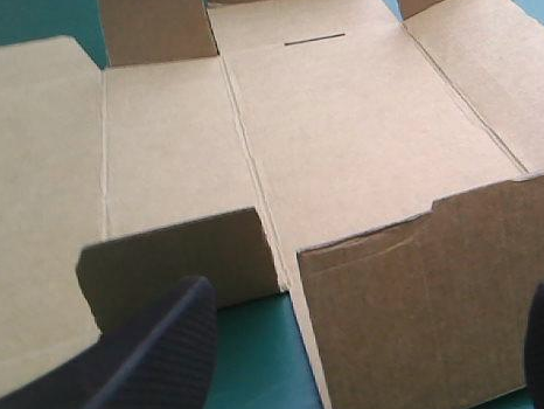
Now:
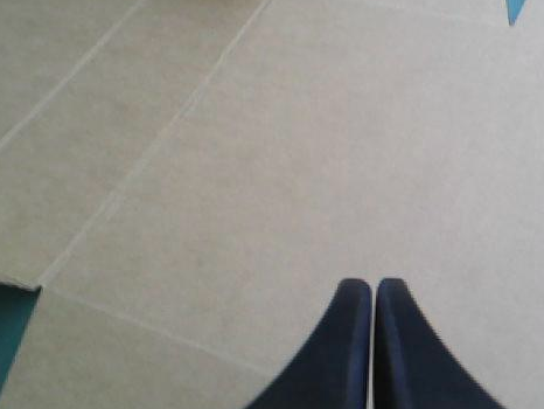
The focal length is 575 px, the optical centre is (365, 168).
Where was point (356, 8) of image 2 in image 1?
[218, 128]
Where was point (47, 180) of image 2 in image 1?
out of view
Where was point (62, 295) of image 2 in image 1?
out of view
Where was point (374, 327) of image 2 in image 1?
on the gripper
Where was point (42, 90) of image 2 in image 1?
out of view
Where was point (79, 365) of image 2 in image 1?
out of view
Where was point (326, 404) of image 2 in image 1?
on the gripper
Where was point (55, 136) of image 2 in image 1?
out of view
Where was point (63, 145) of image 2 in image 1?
out of view
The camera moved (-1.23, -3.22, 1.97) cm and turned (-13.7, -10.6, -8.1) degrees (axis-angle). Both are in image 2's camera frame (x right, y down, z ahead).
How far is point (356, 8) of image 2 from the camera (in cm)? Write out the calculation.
Same point in image 1: (218, 128)
Lens distortion: small
Corrected for the turn = (218, 128) rotated by (13.7, 10.6, 8.1) degrees = (340, -26)
Parallax in y = -26 - 8 = -34 px
Pixels from centre = -26 - 168 = -194 px
Depth = (focal length * move down - pixels from centre * move ahead) / parallax = (575 * (-3.22) - (-194) * 1.97) / (-34) = (-1851.5 - (-382.18)) / (-34) = -1469.32 / (-34) = 43.2 cm
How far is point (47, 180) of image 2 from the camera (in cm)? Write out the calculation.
Same point in image 1: out of view, so can't triangulate
Estimated depth: about 34.7 cm
